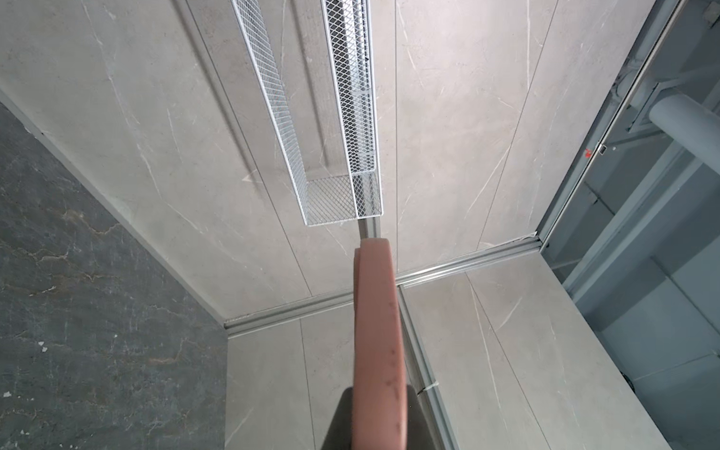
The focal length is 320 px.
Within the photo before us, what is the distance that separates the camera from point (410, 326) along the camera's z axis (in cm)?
84.9

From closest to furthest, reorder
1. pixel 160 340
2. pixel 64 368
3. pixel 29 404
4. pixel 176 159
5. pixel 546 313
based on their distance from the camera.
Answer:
pixel 29 404 < pixel 64 368 < pixel 176 159 < pixel 160 340 < pixel 546 313

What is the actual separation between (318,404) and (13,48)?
2.543 ft

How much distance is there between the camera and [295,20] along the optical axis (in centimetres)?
42.3

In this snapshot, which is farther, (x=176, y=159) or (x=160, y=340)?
(x=160, y=340)

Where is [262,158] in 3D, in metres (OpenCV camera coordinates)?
(-0.163, -0.105, 0.559)

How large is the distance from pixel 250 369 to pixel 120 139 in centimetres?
60.4

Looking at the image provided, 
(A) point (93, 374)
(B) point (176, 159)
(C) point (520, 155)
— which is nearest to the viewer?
(A) point (93, 374)

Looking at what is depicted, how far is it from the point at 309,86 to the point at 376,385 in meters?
0.482

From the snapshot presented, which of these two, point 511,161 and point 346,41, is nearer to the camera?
point 346,41

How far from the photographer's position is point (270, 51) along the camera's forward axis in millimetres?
406

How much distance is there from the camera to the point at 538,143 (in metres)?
0.678

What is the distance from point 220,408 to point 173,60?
0.648 m

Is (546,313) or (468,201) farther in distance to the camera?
(546,313)

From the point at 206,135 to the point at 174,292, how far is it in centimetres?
31.5

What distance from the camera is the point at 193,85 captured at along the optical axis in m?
0.452

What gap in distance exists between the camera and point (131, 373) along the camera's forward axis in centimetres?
48.1

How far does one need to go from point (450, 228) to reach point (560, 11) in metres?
0.479

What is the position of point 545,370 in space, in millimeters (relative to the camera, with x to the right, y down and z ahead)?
(462, 339, 763)

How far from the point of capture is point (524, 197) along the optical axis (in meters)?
0.817

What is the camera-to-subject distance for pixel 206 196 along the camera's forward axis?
0.586 m

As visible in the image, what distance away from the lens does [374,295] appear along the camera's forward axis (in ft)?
0.294

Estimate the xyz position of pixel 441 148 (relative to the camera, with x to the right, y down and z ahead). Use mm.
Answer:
(164, -142, 627)
